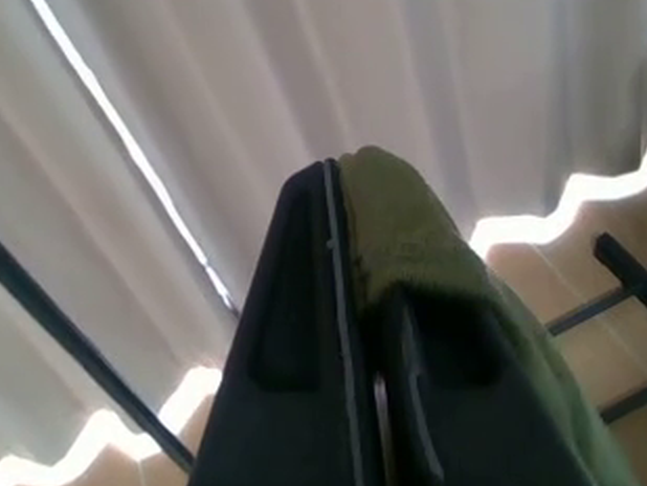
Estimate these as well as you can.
The distance separating the surface at column 484, row 179 and the surface at column 467, row 363 is roughly 1.151 m.
From the viewpoint of this photo, the surface at column 122, row 417 is 1.201 m away.
In camera coordinates, the surface at column 135, row 384 has a depth of 1.175 m.
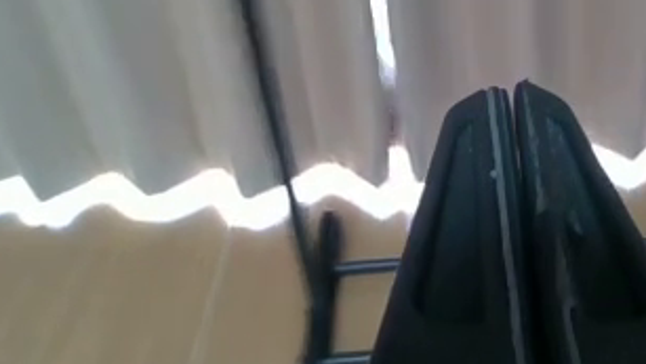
The distance separating the surface at column 251, row 148 and the surface at column 247, row 173 is roughly 0.049 m.
From the viewpoint of this photo, the surface at column 232, row 308 is 1.061 m away.
In camera coordinates, the surface at column 152, row 38 has a depth of 1.081 m.
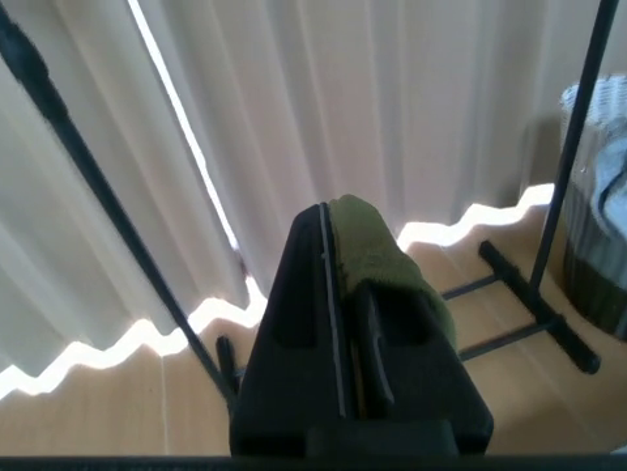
The distance separating the surface at column 21, row 395 and the surface at column 345, row 72 is roughly 1.145 m.
From the viewpoint of this photo, the surface at column 303, row 83 is 0.841 m away.
In camera coordinates, the surface at column 21, row 395 has a depth of 1.102 m.
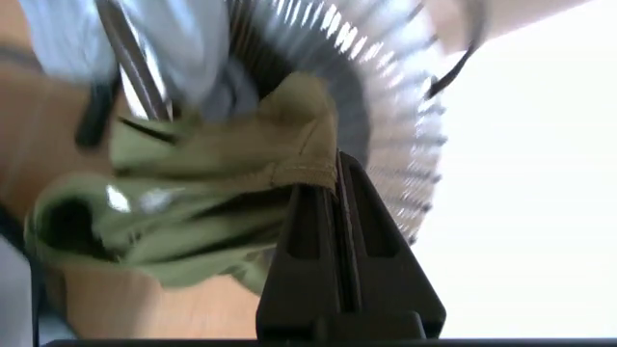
The distance separating the surface at column 402, row 101 and the surface at column 595, row 95 is roughly 0.401 m.
From the viewpoint of this photo, the surface at column 402, row 101 is 0.436 m away.
In camera coordinates, the surface at column 498, row 149 has a depth of 0.678 m.
